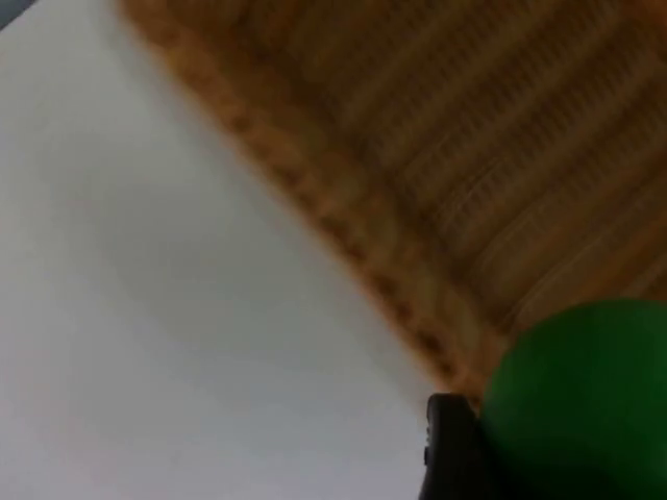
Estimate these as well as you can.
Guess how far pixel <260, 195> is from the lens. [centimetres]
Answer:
28cm
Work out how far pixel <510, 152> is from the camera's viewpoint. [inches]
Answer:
10in
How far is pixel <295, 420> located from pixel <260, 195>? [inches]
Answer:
4in
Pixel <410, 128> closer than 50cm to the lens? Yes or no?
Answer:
yes
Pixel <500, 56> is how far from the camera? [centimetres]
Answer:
27cm
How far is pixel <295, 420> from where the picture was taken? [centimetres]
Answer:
27cm
